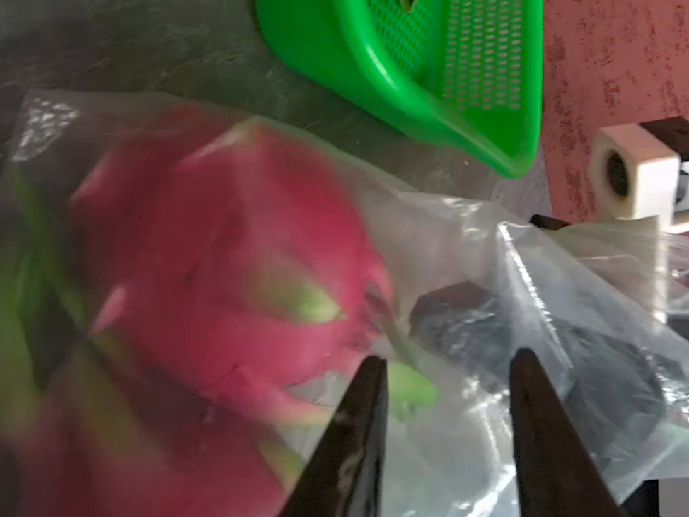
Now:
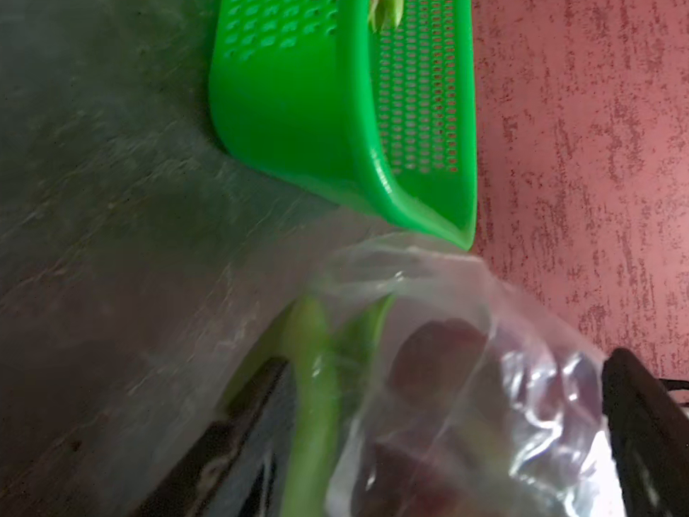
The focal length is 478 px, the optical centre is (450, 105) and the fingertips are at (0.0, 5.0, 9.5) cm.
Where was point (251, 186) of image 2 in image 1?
[302, 93]
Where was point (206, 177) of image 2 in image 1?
[254, 73]
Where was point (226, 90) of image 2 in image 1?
out of view
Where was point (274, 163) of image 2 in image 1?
[306, 61]
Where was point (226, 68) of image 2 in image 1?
out of view
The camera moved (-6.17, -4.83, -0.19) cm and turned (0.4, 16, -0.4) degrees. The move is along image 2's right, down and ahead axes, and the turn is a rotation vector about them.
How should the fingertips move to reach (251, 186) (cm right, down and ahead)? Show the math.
In image 1: (302, 93)
Lens distortion: small
Corrected for the turn = (302, 93) rotated by (-0.4, -16, 0.4) degrees = (137, 93)
Shift in x = 137 - 251 = -114 px
Pixels from centre = 137 - 450 = -313 px
Depth = (focal length * move right - pixels from centre * move ahead) / shift = (478 * (-6.17) - (-313) * (-0.19)) / (-114) = (-2949.26 - 59.47) / (-114) = -3008.73 / (-114) = 26.4 cm
Right of the camera ≈ -11.0 cm
Down from the camera ≈ 4.2 cm
From the fingertips = (right, down, depth) - fingertips = (-11.0, 4.2, 26.4) - (0.0, 5.0, 9.5) = (-11.0, -0.8, 16.9) cm
Between the fingers? no
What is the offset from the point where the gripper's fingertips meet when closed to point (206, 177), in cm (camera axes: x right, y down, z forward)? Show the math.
In image 1: (254, 73)
Lens distortion: small
Corrected for the turn = (254, 73) rotated by (-0.4, -16, 0.4) degrees = (73, 69)
Shift in x = 73 - 206 = -133 px
Pixels from centre = 73 - 450 = -377 px
Depth = (focal length * move right - pixels from centre * move ahead) / shift = (478 * (-6.17) - (-377) * (-0.19)) / (-133) = (-2949.26 - 71.63) / (-133) = -3020.89 / (-133) = 22.7 cm
Right of the camera ≈ -11.6 cm
Down from the camera ≈ 3.2 cm
From the fingertips = (right, down, depth) - fingertips = (-11.6, 3.2, 22.7) - (0.0, 5.0, 9.5) = (-11.6, -1.8, 13.2) cm
Between the fingers? no
